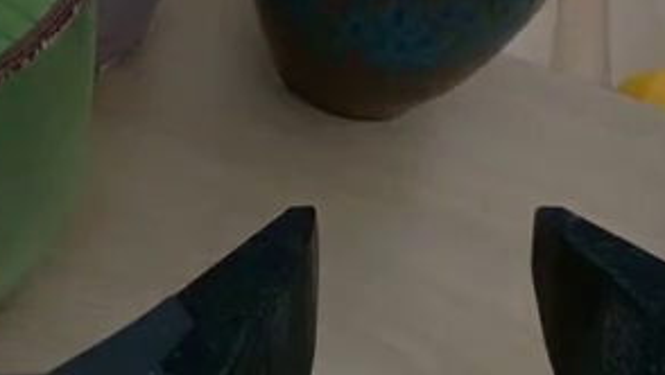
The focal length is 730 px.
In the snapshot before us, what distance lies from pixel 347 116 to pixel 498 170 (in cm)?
5.8

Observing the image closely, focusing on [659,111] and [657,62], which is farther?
[657,62]

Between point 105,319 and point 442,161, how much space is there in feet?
0.400

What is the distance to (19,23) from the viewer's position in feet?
0.502

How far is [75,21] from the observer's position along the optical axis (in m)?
0.119

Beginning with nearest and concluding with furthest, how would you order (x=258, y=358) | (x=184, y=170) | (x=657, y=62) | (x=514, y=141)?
(x=258, y=358)
(x=184, y=170)
(x=514, y=141)
(x=657, y=62)

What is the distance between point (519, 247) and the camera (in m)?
0.245

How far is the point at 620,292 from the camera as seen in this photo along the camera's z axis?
0.078m

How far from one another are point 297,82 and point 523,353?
112 millimetres

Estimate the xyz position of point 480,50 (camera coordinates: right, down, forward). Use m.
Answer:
(0.043, -0.040, 0.208)

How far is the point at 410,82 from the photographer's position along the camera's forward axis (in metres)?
0.220

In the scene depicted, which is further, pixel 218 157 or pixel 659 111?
pixel 659 111

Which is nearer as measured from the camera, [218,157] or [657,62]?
[218,157]

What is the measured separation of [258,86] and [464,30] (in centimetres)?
8.5

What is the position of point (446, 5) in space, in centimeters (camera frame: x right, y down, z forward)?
(3.0, -4.7, 18.4)

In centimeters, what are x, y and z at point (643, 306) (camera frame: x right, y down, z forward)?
(3.2, 1.2, 7.4)

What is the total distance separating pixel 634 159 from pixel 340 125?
12.0cm

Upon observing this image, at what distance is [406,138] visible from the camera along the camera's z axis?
0.847 ft

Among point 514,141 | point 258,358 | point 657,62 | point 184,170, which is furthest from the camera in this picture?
point 657,62

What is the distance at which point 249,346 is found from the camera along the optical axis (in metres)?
0.069

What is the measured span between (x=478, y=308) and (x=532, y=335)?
19 millimetres

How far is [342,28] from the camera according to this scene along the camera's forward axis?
0.660ft

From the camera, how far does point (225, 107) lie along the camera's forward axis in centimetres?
24.5
